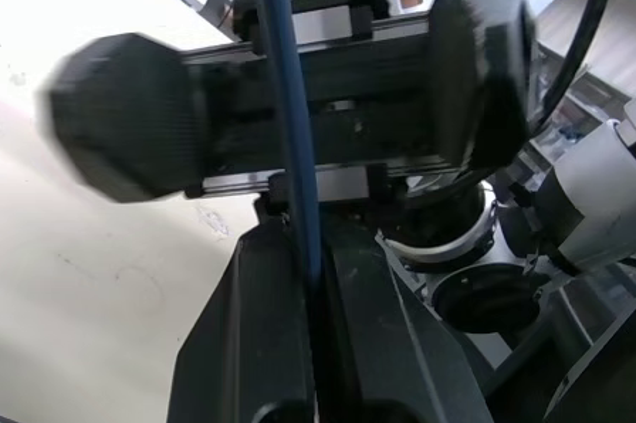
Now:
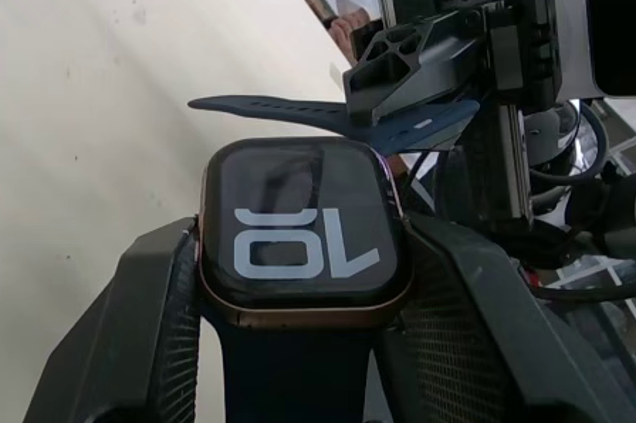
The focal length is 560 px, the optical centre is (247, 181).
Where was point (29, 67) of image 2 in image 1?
out of view
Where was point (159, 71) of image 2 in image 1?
[48, 127]
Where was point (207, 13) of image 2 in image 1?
hidden
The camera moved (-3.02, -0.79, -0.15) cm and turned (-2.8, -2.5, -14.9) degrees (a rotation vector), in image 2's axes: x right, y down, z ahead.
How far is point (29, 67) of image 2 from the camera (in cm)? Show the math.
Same point in image 1: out of view, so can't triangulate
Depth by eye ≈ 20.3 cm
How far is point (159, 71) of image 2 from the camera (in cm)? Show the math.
Same point in image 1: (48, 127)
Lens distortion: small
Corrected for the turn = (48, 127) rotated by (2.8, 2.5, 14.9) degrees = (97, 54)
Parallax in x = 97 − 159 = -62 px
Pixels from centre = 97 − 247 = -150 px
Depth = (focal length × move right − pixels from centre × move ahead) / parallax = (560 × (-3.02) − (-150) × (-0.15)) / (-62) = (-1691.2 − 22.5) / (-62) = -1713.7 / (-62) = 27.6 cm
